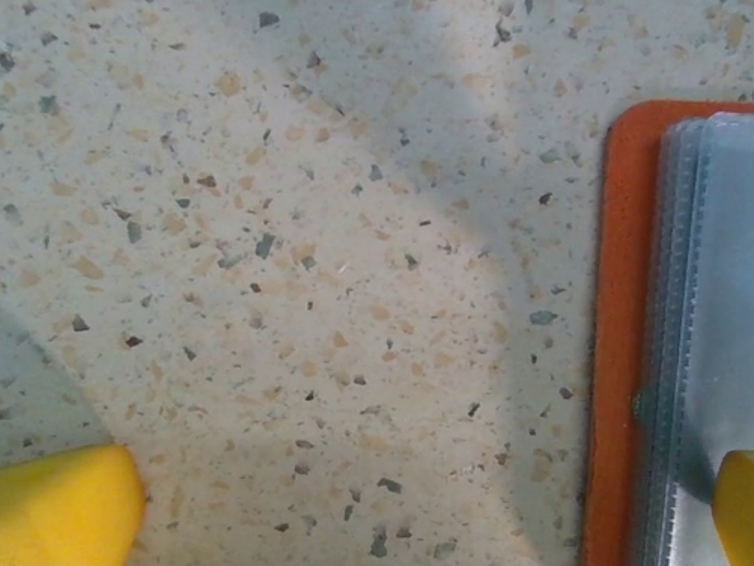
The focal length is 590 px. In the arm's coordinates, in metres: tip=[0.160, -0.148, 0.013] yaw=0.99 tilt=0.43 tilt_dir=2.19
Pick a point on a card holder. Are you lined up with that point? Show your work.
Card holder: pixel (617, 357)
Spot straight below the gripper: (416, 465)
Gap right in the image ~ 0.035 m
Gap up in the image ~ 0.018 m
Image right, in the arm's axes = (cos(yaw), sin(yaw)) = (cos(0.99), sin(0.99)) = (0.549, 0.836)
Image up, in the arm's axes = (-sin(yaw), cos(yaw)) = (-0.836, 0.549)
Move = gap right * image right + gap up * image up = 0.035 * (0.549, 0.836) + 0.018 * (-0.836, 0.549) = (0.004, 0.039) m
New position = tip + move = (0.160, -0.148) + (0.004, 0.039) = (0.164, -0.109) m
Distance to move = sqrt(0.004**2 + 0.039**2) = 0.039 m
Lined up (within 0.02 m)? 0.039 >= 0.02, so no
